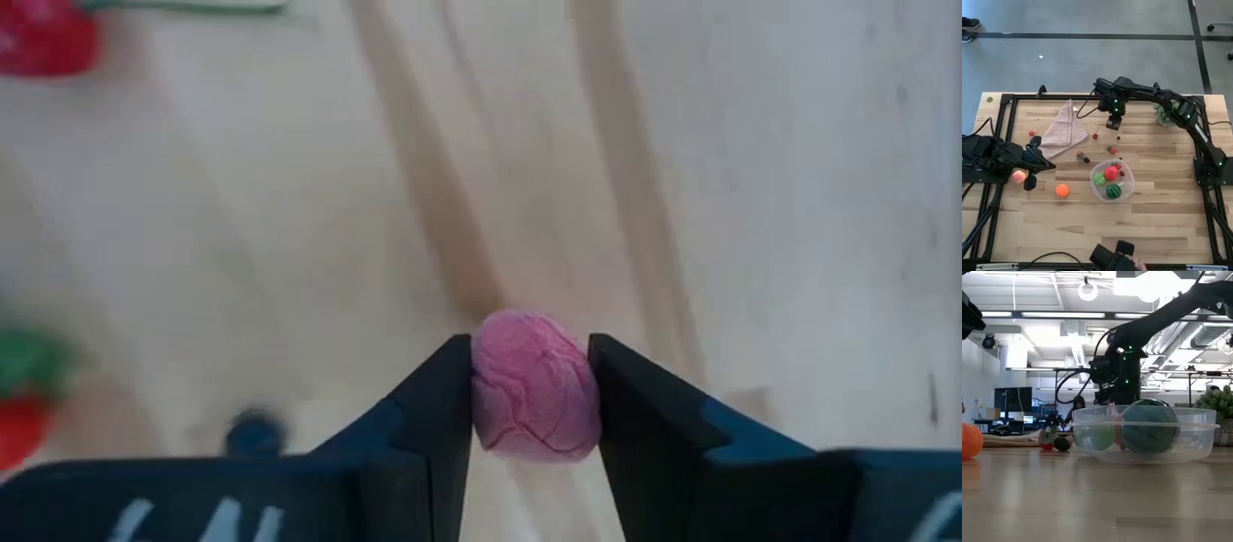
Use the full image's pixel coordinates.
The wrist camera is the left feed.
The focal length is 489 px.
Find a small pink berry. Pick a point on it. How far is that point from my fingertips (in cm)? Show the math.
Where the fingertips would meet: pixel (539, 356), depth ≈ 10.9 cm
Small pink berry: pixel (536, 386), depth ≈ 9.0 cm
Forward = object depth - fingertip depth = 9.0 - 10.9 = -1.9 cm
Right of the fingertips ≈ -0.2 cm
Down from the fingertips ≈ 0.2 cm
Straight-line distance = sqrt(forward^2 + right^2 + down^2) = sqrt((-1.9)^2 + (-0.2)^2 + 0.2^2) = 1.9 cm
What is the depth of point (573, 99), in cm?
9.9
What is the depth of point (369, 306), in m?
0.12
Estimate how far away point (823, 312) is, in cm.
11.4
